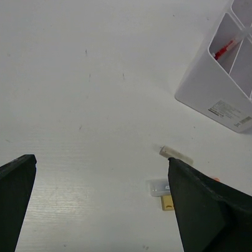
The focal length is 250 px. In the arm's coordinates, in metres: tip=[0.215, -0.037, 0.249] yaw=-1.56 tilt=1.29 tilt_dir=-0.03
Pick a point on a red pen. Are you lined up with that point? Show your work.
Red pen: at (225, 48)
Spot straight below the gripper: (82, 207)
Error right in the image ≈ 0.216 m
Error up in the image ≈ 0.248 m
Image right, in the arm's axes = (cos(yaw), sin(yaw)) = (cos(-1.56), sin(-1.56)) = (0.011, -1.000)
Image up, in the arm's axes = (-sin(yaw), cos(yaw)) = (1.000, 0.011)
Move = error right * image right + error up * image up = 0.216 * (0.011, -1.000) + 0.248 * (1.000, 0.011) = (0.250, -0.213) m
New position = tip + move = (0.215, -0.037) + (0.250, -0.213) = (0.465, -0.250) m
Distance to move = sqrt(0.250^2 + (-0.213)^2) = 0.328 m
Lined up (within 0.02 m)? 0.328 >= 0.02, so no
